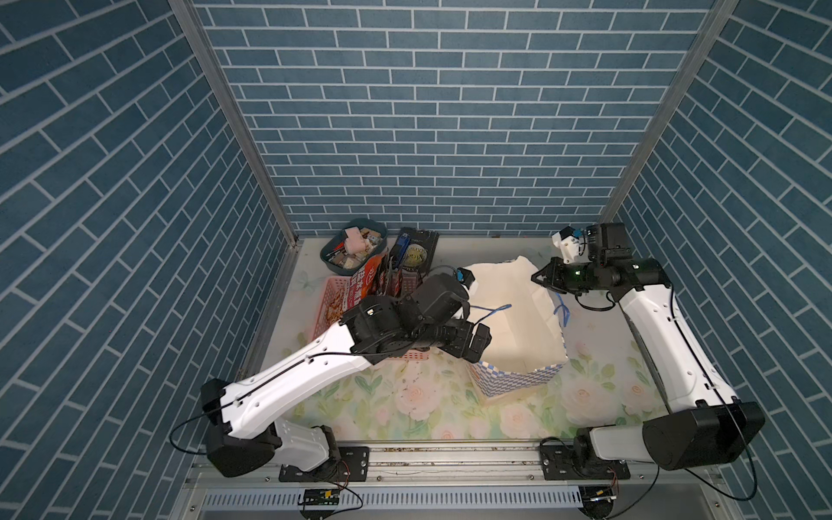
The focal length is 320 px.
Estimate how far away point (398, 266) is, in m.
1.119
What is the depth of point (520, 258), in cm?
78.6
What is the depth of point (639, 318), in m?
0.499
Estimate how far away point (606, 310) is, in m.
0.615
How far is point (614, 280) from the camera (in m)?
0.530
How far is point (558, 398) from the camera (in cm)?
85.6
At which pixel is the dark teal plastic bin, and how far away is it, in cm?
(337, 255), 114.3 cm
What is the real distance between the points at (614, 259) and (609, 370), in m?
0.489
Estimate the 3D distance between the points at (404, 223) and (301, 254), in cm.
39.8
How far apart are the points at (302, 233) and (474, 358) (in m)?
0.983
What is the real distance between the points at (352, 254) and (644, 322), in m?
0.893
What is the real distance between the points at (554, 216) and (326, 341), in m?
1.035
